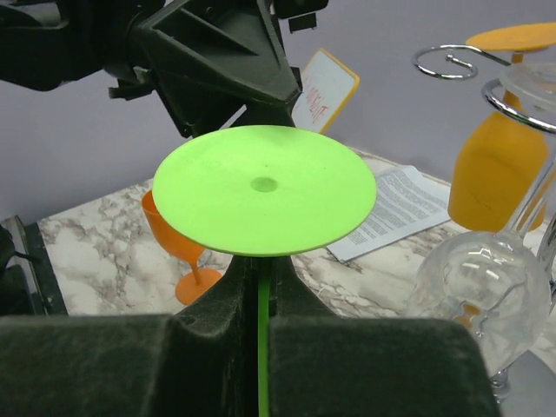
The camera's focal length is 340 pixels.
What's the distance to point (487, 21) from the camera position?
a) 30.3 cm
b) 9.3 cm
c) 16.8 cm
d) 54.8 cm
d
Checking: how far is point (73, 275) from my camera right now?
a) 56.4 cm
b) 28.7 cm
a
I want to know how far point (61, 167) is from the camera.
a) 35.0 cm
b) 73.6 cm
b
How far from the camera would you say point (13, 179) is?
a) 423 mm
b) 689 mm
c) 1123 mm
b
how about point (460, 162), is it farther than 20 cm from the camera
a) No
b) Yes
b
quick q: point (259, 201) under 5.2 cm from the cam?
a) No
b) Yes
a
